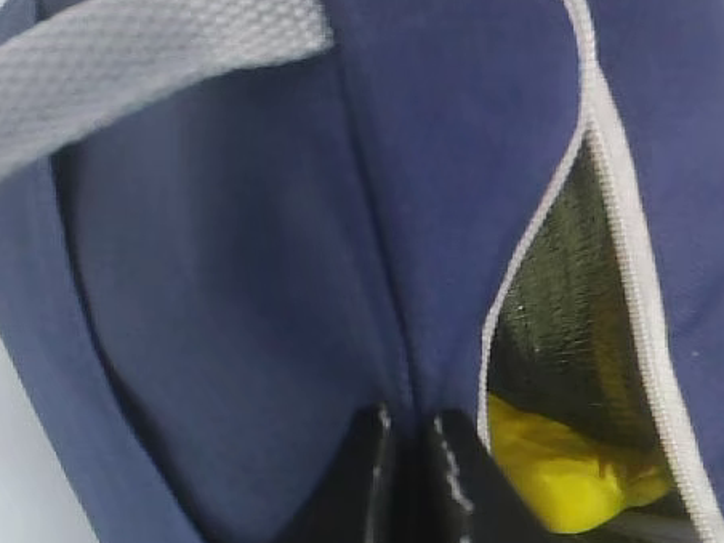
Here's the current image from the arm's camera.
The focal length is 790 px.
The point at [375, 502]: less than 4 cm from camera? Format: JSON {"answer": false}
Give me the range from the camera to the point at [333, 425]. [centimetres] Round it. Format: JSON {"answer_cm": 12}
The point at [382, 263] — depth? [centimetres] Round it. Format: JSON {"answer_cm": 11}
